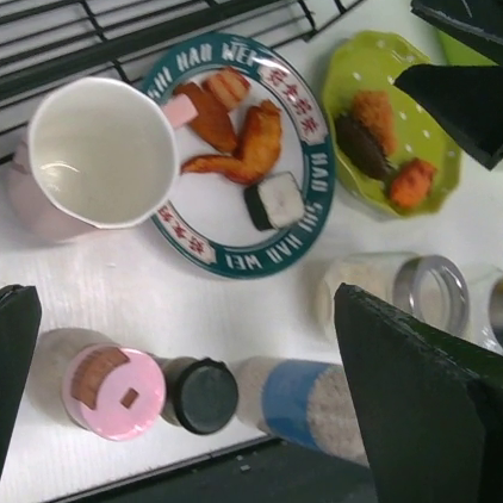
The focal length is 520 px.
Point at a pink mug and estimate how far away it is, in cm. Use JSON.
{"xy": [95, 161], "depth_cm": 34.4}
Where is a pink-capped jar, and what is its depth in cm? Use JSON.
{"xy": [103, 377], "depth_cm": 25.8}
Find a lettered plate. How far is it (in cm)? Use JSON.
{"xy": [205, 224], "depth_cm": 41.6}
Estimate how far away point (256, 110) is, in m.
0.428
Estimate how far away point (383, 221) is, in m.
0.516
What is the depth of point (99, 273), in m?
0.376
